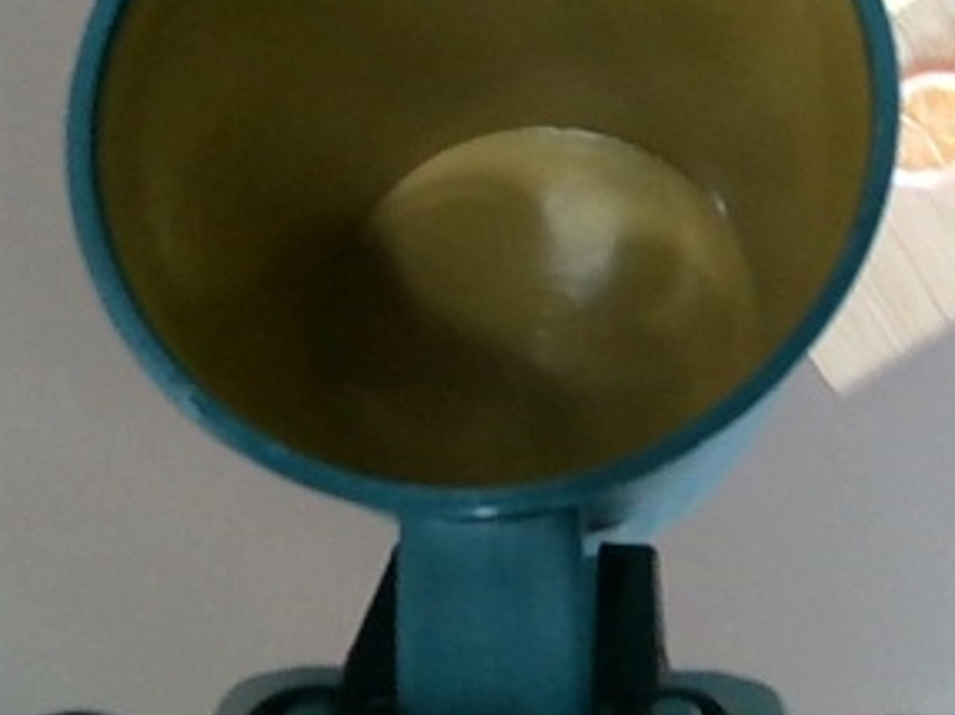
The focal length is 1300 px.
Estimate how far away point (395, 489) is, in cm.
11.8
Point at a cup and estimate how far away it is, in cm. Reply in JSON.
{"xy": [489, 121], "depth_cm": 19.6}
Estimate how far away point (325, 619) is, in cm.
65.2
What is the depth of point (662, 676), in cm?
12.9
